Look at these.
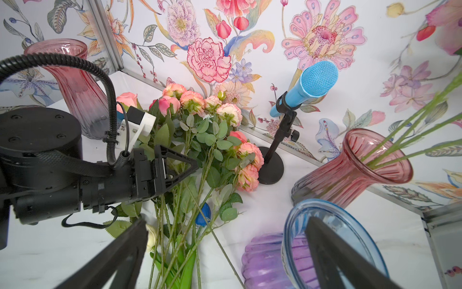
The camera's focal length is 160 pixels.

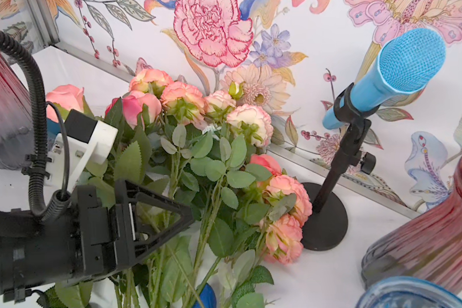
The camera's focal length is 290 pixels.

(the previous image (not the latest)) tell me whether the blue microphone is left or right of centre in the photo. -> right
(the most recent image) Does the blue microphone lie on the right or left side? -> right
